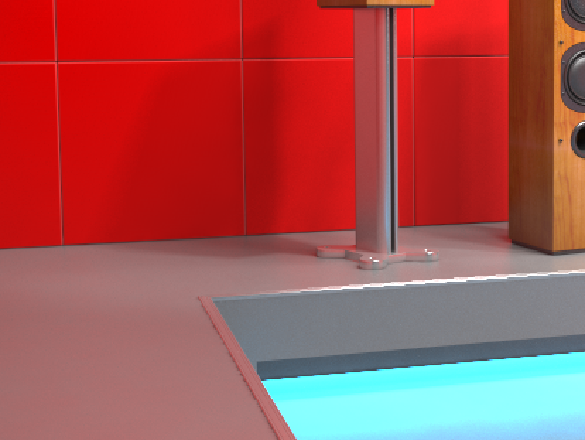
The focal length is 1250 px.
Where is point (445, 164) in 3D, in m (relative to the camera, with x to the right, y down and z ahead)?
(0.45, -0.16, 3.69)

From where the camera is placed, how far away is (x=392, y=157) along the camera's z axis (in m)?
3.14

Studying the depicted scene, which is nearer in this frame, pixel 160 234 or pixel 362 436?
pixel 362 436

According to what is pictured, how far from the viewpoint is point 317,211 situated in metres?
3.64

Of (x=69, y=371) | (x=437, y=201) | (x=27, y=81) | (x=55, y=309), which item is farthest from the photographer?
(x=437, y=201)

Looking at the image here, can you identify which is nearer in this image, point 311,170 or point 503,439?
point 503,439

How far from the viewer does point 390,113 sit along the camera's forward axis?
3.13 meters

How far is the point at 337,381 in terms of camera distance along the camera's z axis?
3.03 metres

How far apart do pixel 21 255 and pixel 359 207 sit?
90 centimetres

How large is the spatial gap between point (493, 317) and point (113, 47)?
4.25 ft

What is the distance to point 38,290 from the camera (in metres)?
2.94

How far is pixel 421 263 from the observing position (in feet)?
10.3

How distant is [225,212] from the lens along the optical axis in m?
3.59

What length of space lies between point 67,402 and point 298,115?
1.67 m

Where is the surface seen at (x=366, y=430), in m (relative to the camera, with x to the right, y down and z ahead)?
(0.16, 0.44, 2.66)

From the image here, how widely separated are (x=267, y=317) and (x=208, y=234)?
0.79m

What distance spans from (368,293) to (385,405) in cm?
25

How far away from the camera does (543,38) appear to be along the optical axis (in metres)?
3.15

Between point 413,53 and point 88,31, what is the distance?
0.92m

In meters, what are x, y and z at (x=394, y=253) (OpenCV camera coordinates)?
(0.26, 0.09, 3.15)

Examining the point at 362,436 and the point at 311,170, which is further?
the point at 311,170

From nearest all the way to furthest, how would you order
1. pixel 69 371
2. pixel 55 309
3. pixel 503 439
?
pixel 69 371
pixel 503 439
pixel 55 309

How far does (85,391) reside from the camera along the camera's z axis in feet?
6.99
